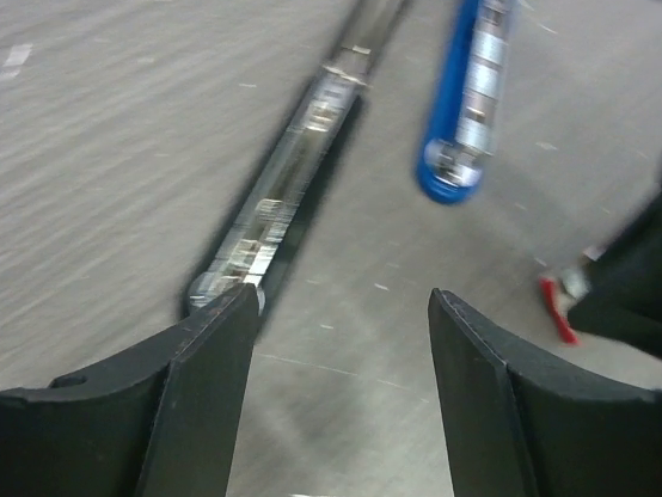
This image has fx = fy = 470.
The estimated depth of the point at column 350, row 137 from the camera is 24.9 centimetres.
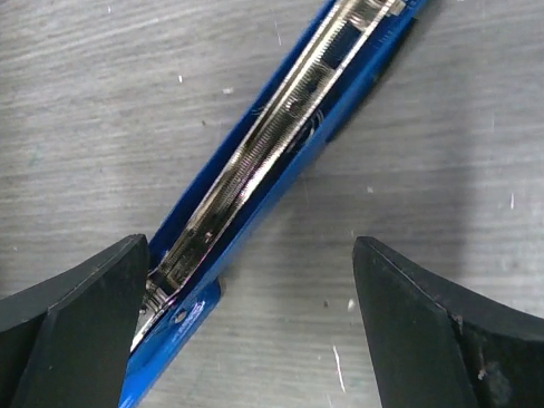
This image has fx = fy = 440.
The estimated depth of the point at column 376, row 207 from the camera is 15.2 centimetres.
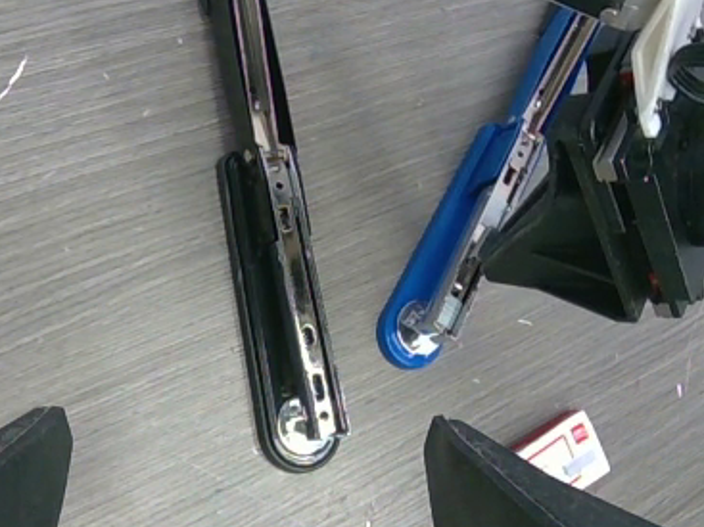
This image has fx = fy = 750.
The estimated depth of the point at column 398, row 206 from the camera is 41.6 centimetres.
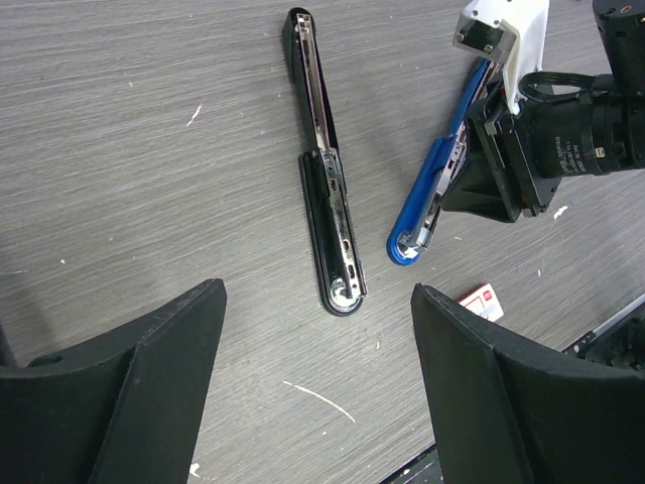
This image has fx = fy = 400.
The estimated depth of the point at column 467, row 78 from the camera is 47.3 centimetres.
